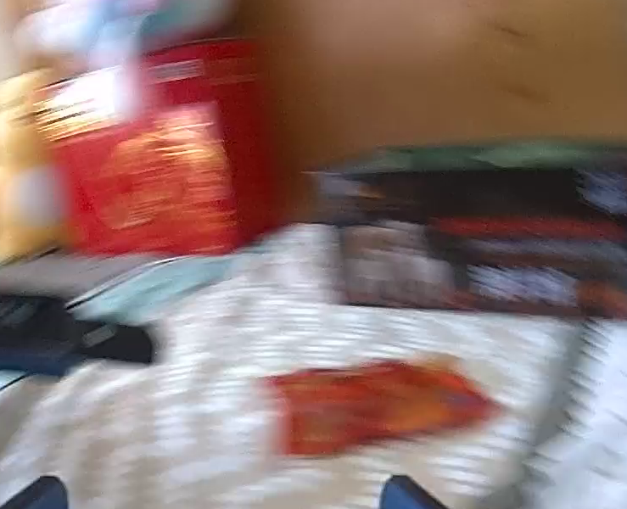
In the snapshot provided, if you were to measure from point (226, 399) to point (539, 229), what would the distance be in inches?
7.16

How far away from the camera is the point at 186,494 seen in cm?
22.5

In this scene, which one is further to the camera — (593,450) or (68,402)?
(68,402)

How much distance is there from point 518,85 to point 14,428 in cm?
46.0

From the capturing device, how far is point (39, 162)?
65.2 centimetres

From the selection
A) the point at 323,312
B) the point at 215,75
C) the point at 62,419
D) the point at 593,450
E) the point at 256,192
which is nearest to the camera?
the point at 593,450

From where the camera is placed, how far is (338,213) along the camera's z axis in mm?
383

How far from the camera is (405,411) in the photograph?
0.246 meters

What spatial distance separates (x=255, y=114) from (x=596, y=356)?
0.418 m

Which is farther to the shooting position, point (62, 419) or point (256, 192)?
point (256, 192)

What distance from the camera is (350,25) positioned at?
1.839ft

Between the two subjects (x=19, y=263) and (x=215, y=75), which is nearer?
(x=215, y=75)

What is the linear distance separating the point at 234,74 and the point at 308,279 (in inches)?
9.20

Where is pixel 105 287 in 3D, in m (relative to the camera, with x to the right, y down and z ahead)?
(-0.170, 0.025, 0.501)

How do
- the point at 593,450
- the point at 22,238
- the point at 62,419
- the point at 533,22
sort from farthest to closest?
the point at 22,238
the point at 533,22
the point at 62,419
the point at 593,450

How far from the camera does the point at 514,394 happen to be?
0.259 m

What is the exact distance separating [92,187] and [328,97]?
259 millimetres

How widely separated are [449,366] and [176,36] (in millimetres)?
400

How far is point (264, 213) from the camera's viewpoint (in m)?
0.616

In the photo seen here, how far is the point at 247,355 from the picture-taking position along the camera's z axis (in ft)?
1.121

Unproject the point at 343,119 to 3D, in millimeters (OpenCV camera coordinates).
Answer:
(30, -130, 601)

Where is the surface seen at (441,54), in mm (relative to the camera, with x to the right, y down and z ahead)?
(115, -176, 531)

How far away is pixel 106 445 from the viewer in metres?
0.264
